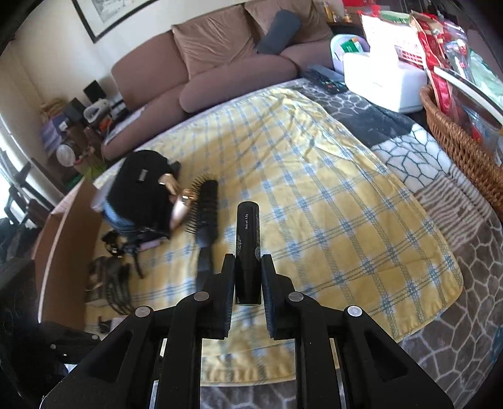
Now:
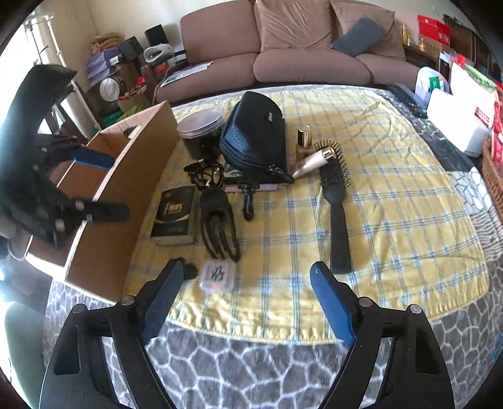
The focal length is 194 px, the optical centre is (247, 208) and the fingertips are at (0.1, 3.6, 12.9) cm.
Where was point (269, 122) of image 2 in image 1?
[140, 183]
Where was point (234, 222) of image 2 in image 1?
[129, 283]
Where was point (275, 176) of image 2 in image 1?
[152, 234]
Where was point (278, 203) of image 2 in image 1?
[161, 257]
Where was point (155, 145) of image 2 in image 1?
[84, 221]
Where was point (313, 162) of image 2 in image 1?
[178, 210]
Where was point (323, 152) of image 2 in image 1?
[183, 198]
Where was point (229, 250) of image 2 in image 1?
[127, 307]
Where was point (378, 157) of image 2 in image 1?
[267, 169]
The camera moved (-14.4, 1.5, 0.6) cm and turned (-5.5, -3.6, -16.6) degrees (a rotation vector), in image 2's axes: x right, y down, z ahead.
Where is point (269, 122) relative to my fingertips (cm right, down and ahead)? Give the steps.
In image 1: (140, 183)
Lens distortion: too large to triangulate
Estimated depth ≈ 23.8 cm
Right of the camera ≈ 3.0 cm
Down from the camera ≈ -11.4 cm
Offset = (right, down, depth) - fingertips = (3.0, -11.4, 23.8) - (0.1, 3.6, 12.9) = (2.9, -15.0, 10.9) cm
Between the fingers? no
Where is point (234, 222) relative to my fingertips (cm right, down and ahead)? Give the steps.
In image 1: (129, 283)
Lens distortion: too large to triangulate
Estimated depth ≈ 21.1 cm
Right of the camera = (x - centre x) × depth / focal length = (234 - 247) × 21.1 / 194 = -1.4 cm
Down from the camera = (y - centre y) × depth / focal length = (222 - 208) × 21.1 / 194 = 1.5 cm
Offset = (right, down, depth) - fingertips = (-1.4, 1.5, 21.1) - (0.1, 3.6, 12.9) = (-1.5, -2.1, 8.2) cm
Between the fingers? no
